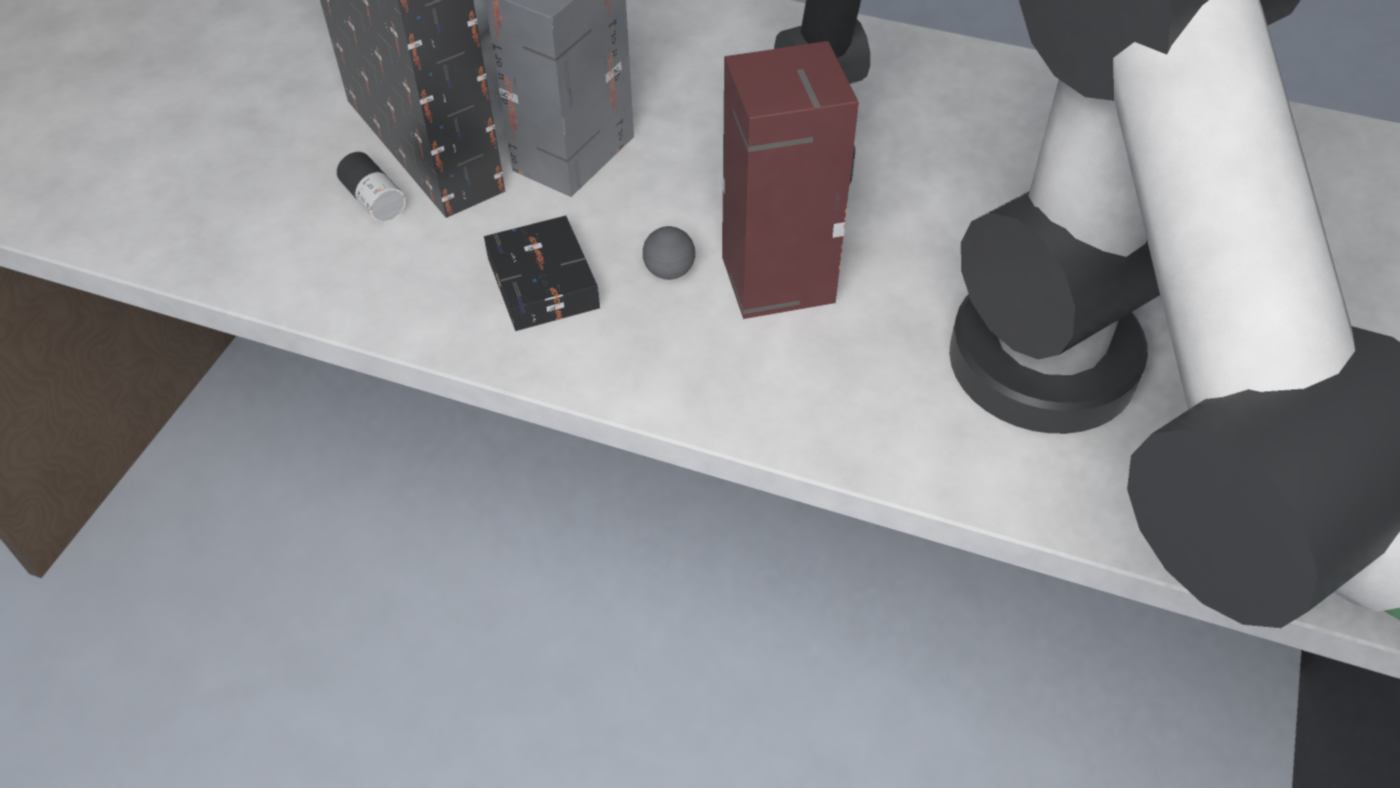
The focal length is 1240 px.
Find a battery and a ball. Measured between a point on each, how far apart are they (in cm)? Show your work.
Battery: pixel (371, 186), depth: about 103.5 cm
Ball: pixel (668, 252), depth: about 97.7 cm
Difference across the image: about 25.6 cm
Depth difference = 103.5 - 97.7 = 5.8 cm
Distance = sqrt(difference across the image^2 + depth difference^2) = sqrt(25.6^2 + 5.8^2) = 26.2 cm
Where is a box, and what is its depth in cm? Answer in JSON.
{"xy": [785, 176], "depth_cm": 87.5}
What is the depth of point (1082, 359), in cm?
88.7
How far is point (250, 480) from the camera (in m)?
1.734
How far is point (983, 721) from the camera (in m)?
1.503
